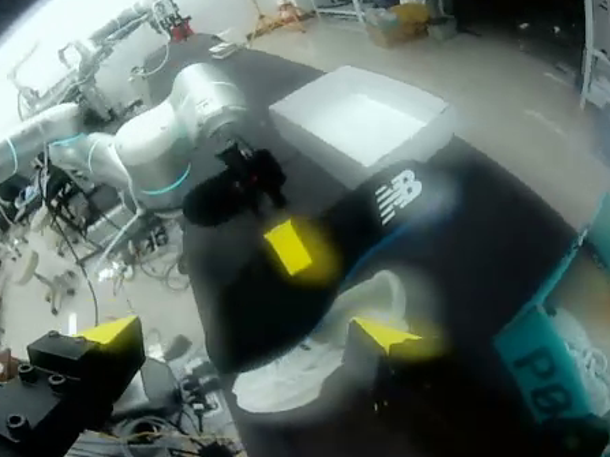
the surface at (311, 411) camera distance:
37.4 cm
camera-to-surface at (101, 247) distance:
175.7 cm
point-to-point distance the surface at (412, 171)–the surface at (255, 112):
81.3 cm
the surface at (41, 311) distance from lens:
173.2 cm
farther from lens, the surface at (291, 201) or the surface at (371, 199):
The surface at (291, 201)
the surface at (255, 112)/the surface at (412, 171) closer to camera:
The surface at (412, 171)
Euclidean distance the surface at (371, 199) to the surface at (101, 247):
218.1 cm
